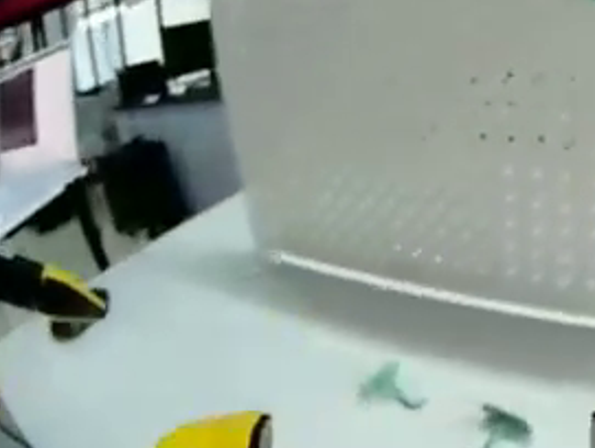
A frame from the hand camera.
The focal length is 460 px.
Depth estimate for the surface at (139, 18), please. 4960 mm
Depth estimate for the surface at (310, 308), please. 502 mm
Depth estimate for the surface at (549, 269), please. 368 mm
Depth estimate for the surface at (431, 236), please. 439 mm
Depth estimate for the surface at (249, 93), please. 521 mm
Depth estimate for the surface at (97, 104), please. 4681 mm
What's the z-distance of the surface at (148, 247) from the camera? 741 mm
